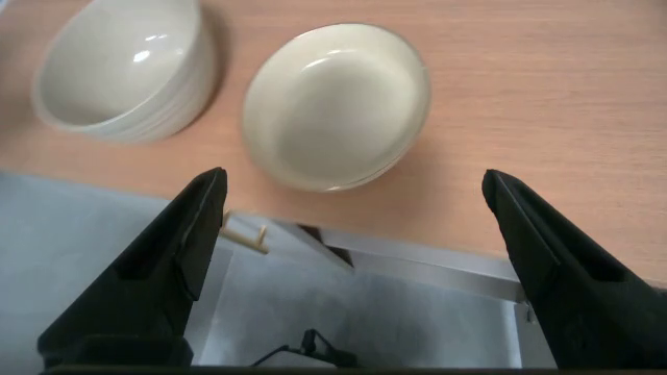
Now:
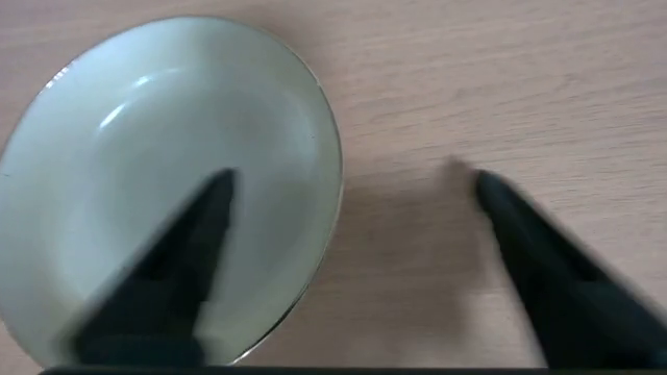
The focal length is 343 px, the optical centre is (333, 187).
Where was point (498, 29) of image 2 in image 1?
[539, 59]
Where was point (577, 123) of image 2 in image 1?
[571, 118]
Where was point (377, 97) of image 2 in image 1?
[454, 86]
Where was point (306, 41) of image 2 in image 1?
[418, 48]
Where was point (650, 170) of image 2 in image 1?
[606, 149]
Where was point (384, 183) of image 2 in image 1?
[446, 131]
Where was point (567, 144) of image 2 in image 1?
[561, 128]
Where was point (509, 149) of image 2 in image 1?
[525, 125]
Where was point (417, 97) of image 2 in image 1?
[478, 89]
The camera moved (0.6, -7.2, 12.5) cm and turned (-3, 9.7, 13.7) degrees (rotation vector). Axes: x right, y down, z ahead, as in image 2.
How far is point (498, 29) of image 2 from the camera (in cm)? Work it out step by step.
Match in image 1: (539, 59)
Lens distortion: small
Corrected for the turn = (539, 59) rotated by (3, -9.7, -13.7) degrees = (436, 12)
Parallax in x = 436 - 498 = -62 px
Pixels from centre = 436 - 333 = 103 px
Depth = (focal length * move right - pixels from centre * move ahead) / parallax = (343 * 0.6 - 103 * 12.5) / (-62) = (205.8 - 1287.5) / (-62) = -1081.7 / (-62) = 17.4 cm
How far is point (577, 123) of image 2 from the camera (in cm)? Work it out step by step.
Match in image 1: (571, 118)
Lens distortion: small
Corrected for the turn = (571, 118) rotated by (3, -9.7, -13.7) degrees = (474, 62)
Parallax in x = 474 - 577 = -103 px
Pixels from centre = 474 - 333 = 141 px
Depth = (focal length * move right - pixels from centre * move ahead) / parallax = (343 * 0.6 - 141 * 12.5) / (-103) = (205.8 - 1762.5) / (-103) = -1556.7 / (-103) = 15.1 cm
